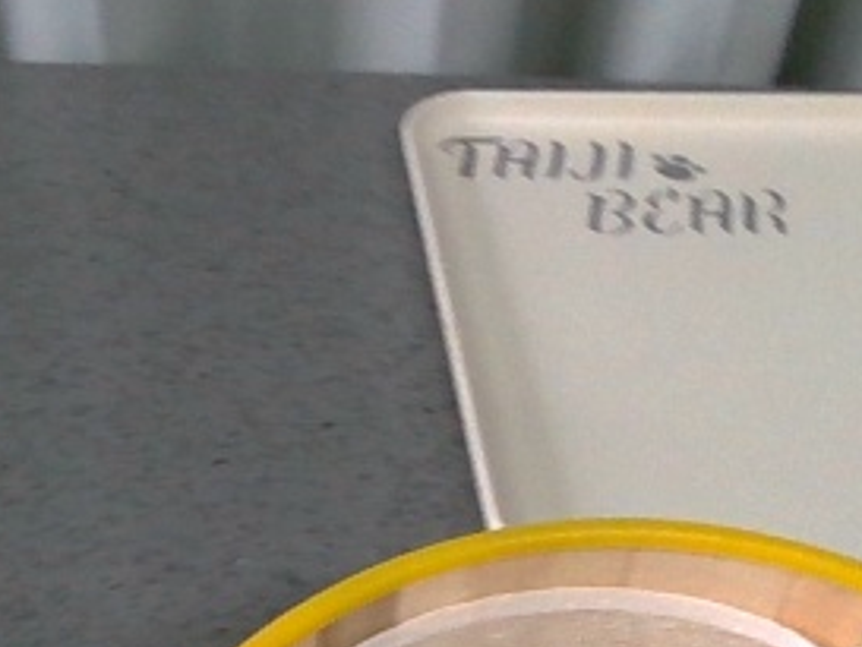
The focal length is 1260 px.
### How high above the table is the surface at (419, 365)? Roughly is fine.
It's 0.00 meters up.

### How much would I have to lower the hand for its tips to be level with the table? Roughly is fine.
The drop is 0.18 meters.

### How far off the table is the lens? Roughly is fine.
It's 0.26 meters up.

